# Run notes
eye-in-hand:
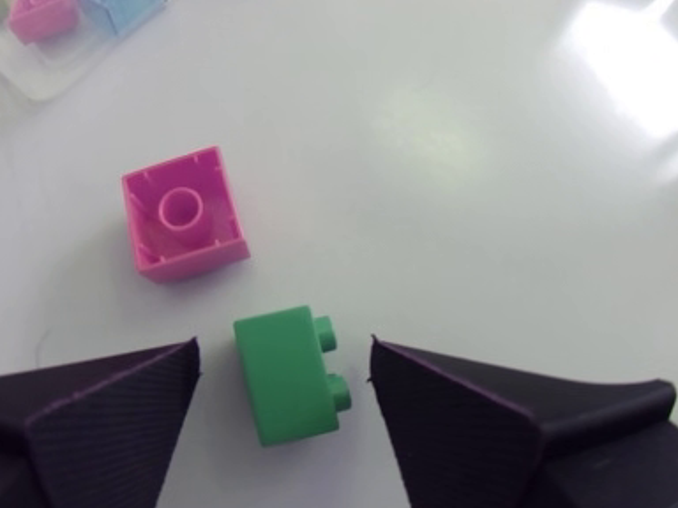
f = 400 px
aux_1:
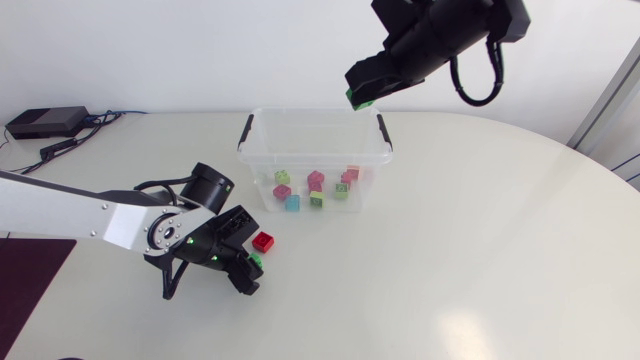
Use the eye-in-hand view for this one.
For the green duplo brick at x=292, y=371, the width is 20mm.
